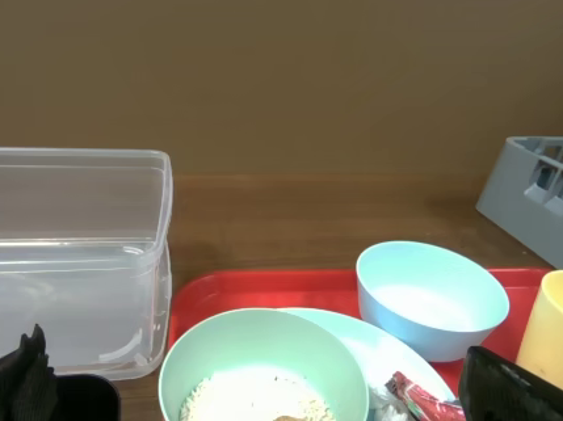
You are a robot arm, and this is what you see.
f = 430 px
If you stood in front of the camera looking at it, would the bowl located at (432, 297) be on your left?
Answer:
yes
Is the bowl located at (432, 297) less or more of a hazard to an arm working on the right side of the view than to one on the left?
Answer:
more
